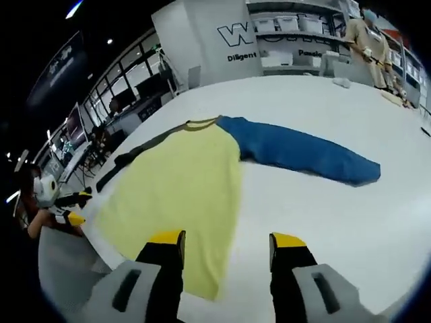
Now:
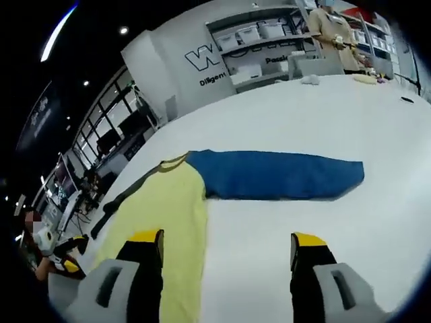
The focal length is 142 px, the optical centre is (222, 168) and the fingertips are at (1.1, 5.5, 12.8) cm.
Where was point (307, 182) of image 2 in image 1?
[335, 166]
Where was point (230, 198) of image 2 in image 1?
[267, 164]
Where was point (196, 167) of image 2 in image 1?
[228, 131]
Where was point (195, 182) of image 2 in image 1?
[228, 144]
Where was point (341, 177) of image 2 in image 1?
[362, 170]
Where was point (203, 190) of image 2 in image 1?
[237, 152]
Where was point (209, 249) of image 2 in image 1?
[243, 210]
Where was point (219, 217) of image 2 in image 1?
[254, 181]
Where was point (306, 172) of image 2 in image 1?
[335, 158]
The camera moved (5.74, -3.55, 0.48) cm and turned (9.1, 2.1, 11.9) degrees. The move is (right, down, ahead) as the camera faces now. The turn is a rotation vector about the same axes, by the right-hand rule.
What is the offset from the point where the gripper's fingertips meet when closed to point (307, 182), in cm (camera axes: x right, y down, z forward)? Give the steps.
In image 1: (335, 166)
Lens distortion: too large to triangulate
Estimated depth ≈ 19.9 cm
Right of the camera ≈ 13.6 cm
Down from the camera ≈ 2.2 cm
From the fingertips = (right, down, depth) - fingertips = (13.6, 2.2, 19.9) - (1.1, 5.5, 12.8) = (12.5, -3.3, 7.1) cm
Would the fingertips close on that exact spot? no
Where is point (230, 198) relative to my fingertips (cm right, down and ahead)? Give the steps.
In image 1: (267, 164)
Lens distortion: small
With the camera's turn undone = (267, 164) rotated by (-9.1, -2.1, -11.9) degrees = (262, 178)
Shift in x = 262 - 230 = 32 px
Pixels from centre = 262 - 222 = 40 px
Depth = (focal length · move right - pixels from centre · move ahead) / shift = (142 · 5.74 - 40 · 0.48) / 32 = (815.08 - 19.2) / 32 = 795.88 / 32 = 24.9 cm
Right of the camera = (x - centre x) · depth / focal length = (230 - 222) · 24.9 / 142 = 1.4 cm
Down from the camera = (y - centre y) · depth / focal length = (198 - 168) · 24.9 / 142 = 5.3 cm
From the fingertips = (right, down, depth) - fingertips = (1.4, 5.3, 24.9) - (1.1, 5.5, 12.8) = (0.3, -0.2, 12.1) cm
Would the fingertips close on that exact spot? no
